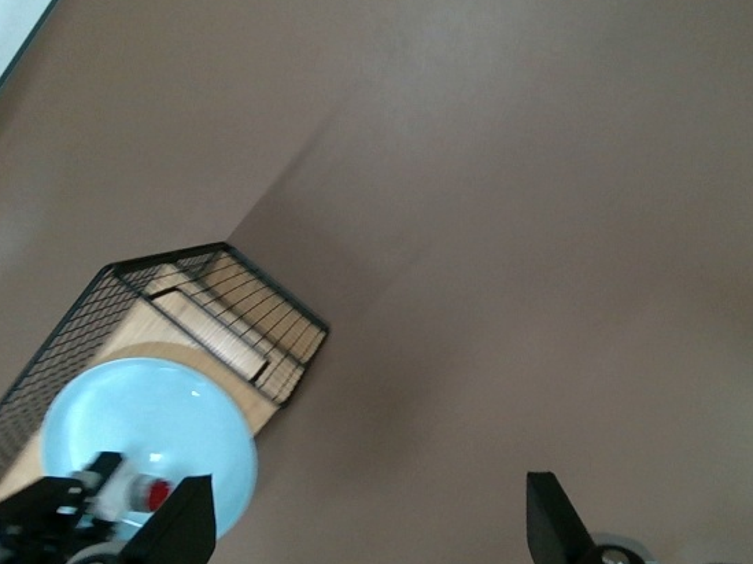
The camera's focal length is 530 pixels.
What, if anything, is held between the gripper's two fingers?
Nothing
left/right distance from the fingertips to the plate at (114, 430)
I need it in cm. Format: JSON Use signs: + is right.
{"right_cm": -24.2}
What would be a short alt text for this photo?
Light blue dish by a black wire basket
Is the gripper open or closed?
The gripper is open.
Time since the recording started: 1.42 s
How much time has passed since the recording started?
1.42 seconds have passed since the recording started.
